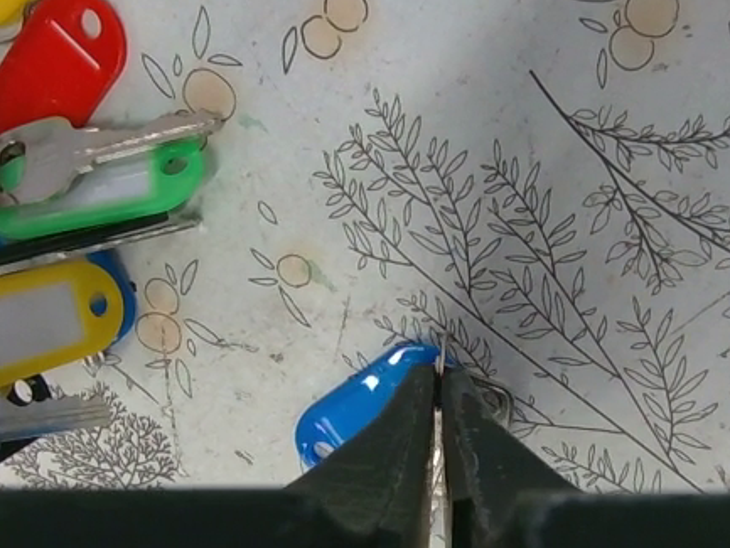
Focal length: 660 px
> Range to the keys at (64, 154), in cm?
16 cm.
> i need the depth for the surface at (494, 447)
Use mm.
93 mm.
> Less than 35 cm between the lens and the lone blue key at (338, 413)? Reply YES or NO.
YES.
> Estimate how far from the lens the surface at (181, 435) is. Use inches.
7 in.
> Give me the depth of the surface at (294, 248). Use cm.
16 cm.
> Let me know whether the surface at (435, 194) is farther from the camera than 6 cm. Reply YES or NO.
YES.
